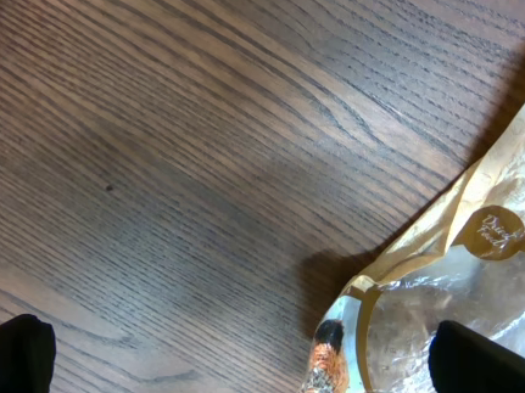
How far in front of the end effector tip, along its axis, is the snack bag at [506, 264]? Around 6.1 centimeters
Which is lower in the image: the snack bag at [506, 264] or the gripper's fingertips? The gripper's fingertips
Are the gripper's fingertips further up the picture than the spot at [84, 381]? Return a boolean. True
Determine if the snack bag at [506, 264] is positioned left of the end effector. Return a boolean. False
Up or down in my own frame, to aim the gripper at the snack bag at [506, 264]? Down
